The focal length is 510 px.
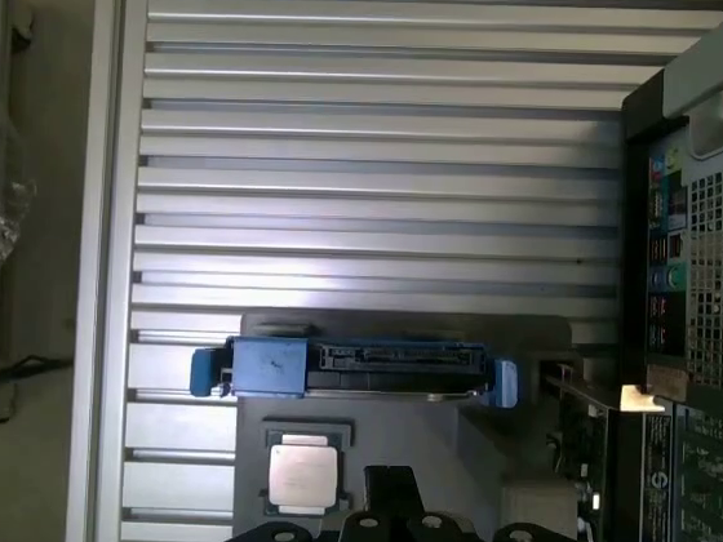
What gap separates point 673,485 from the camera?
311 mm

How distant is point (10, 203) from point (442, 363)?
3.966ft

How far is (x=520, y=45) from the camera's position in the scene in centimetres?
34.8

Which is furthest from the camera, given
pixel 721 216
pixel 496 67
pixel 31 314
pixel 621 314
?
pixel 31 314

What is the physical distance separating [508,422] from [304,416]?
12.8 centimetres

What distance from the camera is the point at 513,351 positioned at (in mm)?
332

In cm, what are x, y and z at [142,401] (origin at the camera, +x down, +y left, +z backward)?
(8.8, 14.7, -33.4)

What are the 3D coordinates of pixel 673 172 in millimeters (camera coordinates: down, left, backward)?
(-57, -180, -298)

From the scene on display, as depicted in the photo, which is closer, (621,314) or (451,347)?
(451,347)

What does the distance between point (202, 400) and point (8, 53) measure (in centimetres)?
124.8

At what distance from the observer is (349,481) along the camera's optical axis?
0.320m

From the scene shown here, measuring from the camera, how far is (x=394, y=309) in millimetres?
336

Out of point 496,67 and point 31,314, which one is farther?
point 31,314

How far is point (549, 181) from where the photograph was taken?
34.2cm

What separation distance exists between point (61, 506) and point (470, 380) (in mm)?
1307

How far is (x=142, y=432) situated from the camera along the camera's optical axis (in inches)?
13.02

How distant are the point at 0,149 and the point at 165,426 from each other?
1.044m

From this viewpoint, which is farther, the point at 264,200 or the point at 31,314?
the point at 31,314

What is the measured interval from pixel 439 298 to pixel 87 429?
0.821 feet

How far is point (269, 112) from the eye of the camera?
1.138 feet

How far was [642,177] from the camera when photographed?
322 millimetres

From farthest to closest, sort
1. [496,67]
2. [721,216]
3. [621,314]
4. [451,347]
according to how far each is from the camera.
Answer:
[496,67] > [621,314] > [721,216] > [451,347]

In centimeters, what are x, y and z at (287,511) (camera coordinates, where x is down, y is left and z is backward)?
(14.9, 4.6, -30.7)
